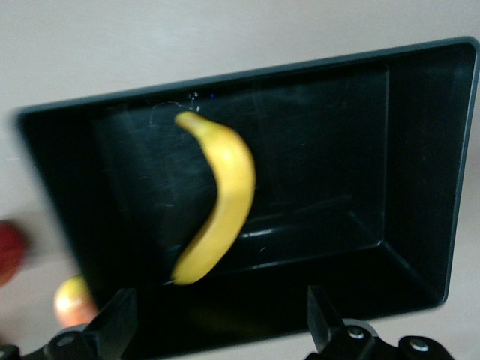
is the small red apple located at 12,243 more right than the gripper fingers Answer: No.
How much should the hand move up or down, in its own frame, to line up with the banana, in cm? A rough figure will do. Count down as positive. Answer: -8
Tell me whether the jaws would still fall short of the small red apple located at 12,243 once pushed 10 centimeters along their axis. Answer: Yes.
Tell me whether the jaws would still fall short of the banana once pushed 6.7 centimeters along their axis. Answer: Yes.
